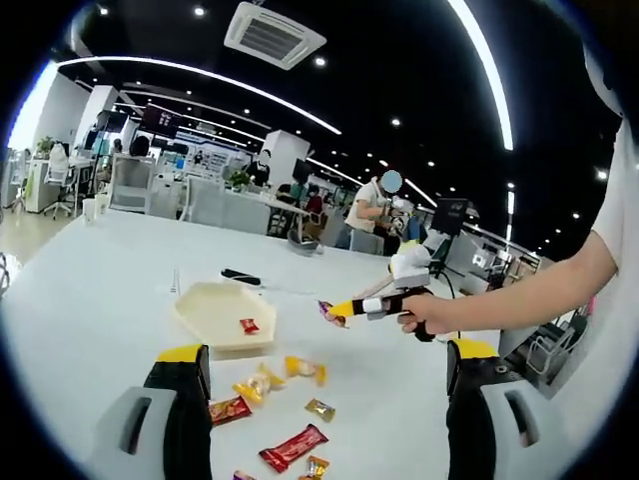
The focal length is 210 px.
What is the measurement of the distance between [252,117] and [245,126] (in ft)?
2.413

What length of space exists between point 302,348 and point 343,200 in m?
5.370

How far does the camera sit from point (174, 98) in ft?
11.227

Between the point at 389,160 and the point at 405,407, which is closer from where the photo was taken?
the point at 405,407

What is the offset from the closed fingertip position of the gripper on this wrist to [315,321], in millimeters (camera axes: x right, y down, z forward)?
(-21, 140, 386)

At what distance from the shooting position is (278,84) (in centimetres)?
299.3

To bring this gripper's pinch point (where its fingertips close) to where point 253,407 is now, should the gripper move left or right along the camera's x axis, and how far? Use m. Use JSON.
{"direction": "left", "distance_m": 0.097}

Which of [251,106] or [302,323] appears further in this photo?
[251,106]

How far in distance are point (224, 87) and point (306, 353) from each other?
530.9 centimetres

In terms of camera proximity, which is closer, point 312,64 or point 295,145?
point 312,64

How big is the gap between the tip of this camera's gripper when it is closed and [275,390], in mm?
236

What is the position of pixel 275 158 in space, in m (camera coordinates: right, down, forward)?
(-1.254, -2.232, 4.981)

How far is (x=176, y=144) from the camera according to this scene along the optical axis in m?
4.607

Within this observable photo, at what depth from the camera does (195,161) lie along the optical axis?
5.047m

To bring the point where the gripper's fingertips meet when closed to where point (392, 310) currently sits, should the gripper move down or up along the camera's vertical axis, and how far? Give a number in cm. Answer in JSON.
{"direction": "down", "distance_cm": 5.7}

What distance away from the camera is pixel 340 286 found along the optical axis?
0.806 m

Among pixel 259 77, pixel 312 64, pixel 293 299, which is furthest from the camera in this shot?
pixel 259 77

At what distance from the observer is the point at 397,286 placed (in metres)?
0.339

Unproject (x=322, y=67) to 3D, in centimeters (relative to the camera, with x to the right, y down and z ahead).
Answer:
(-1.7, -266.5, 232.8)

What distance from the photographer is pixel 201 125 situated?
15.850 feet

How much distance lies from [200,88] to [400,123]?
179.21 inches

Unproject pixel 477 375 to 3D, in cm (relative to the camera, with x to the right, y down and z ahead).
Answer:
(6.3, 5.3, 5.7)

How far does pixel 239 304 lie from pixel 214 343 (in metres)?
0.171

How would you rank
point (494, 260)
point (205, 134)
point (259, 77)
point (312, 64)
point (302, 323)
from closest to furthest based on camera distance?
point (302, 323) → point (312, 64) → point (259, 77) → point (494, 260) → point (205, 134)

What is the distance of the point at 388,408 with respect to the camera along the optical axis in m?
0.284

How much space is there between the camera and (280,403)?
245mm

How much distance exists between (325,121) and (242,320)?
172.94 inches
